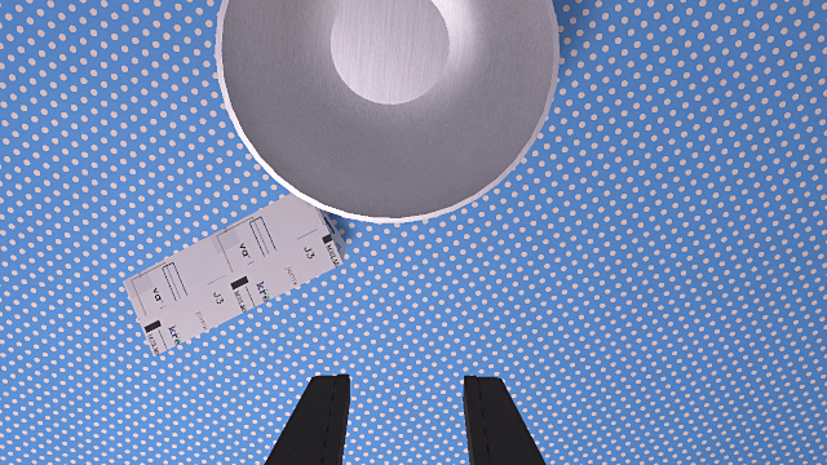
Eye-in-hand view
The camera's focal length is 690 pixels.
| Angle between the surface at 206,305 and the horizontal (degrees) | 29 |
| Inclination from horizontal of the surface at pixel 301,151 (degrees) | 59 |
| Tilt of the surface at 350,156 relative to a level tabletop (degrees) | 47 |
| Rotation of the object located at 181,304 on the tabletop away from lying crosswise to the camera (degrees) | 28 |
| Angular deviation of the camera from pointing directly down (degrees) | 26 |
